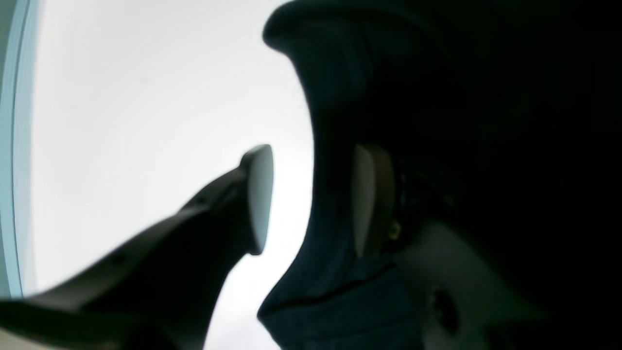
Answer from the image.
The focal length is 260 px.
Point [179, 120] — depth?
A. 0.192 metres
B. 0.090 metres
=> A
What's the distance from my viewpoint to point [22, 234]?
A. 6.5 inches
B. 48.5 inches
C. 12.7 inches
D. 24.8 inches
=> C
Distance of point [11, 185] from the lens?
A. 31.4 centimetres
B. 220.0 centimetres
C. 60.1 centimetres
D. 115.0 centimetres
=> A
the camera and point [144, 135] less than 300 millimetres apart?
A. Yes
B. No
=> A
